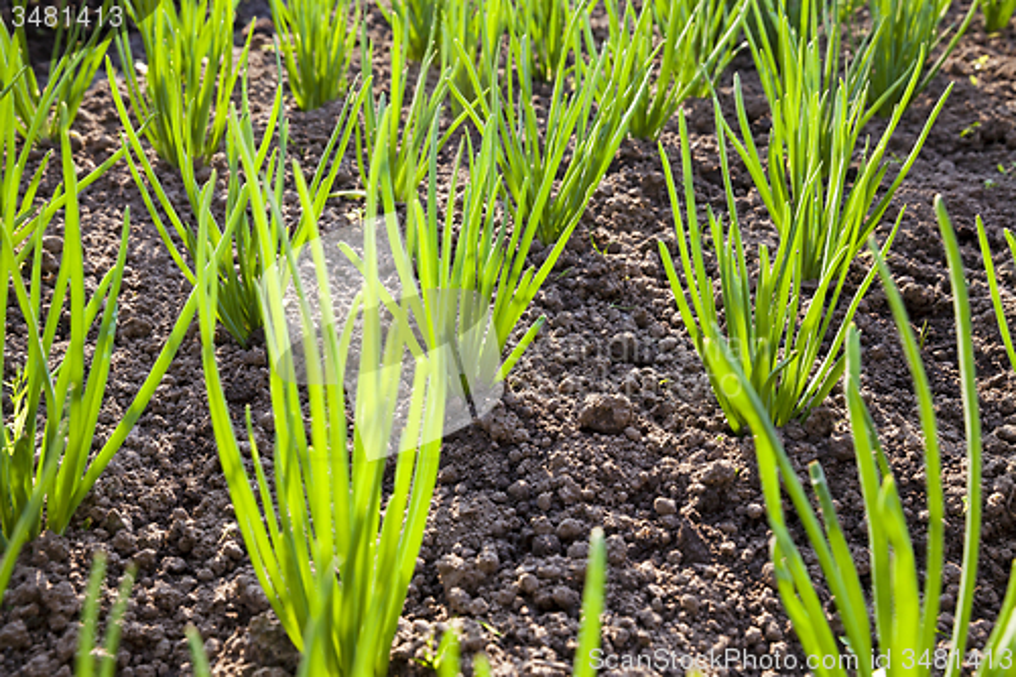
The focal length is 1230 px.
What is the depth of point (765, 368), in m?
0.653
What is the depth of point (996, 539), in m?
0.645
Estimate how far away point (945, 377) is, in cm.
75.1
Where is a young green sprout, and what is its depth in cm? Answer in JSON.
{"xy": [324, 444], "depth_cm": 50.8}
